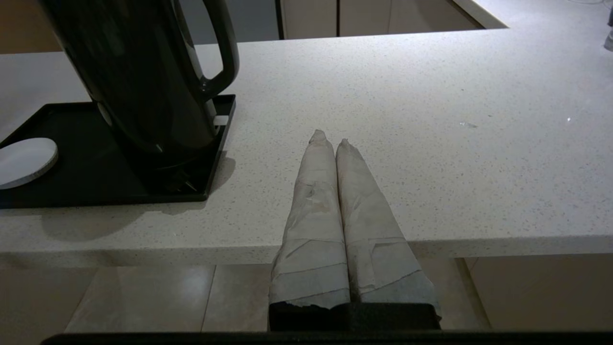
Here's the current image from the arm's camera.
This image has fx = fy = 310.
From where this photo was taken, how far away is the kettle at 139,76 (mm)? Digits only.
323
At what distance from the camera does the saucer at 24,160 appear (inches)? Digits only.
17.6
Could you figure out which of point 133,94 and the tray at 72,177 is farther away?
tray at 72,177
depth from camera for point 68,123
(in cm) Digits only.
51.7
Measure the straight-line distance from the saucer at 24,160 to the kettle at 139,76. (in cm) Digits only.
28.5
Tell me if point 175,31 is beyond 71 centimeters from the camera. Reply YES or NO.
NO
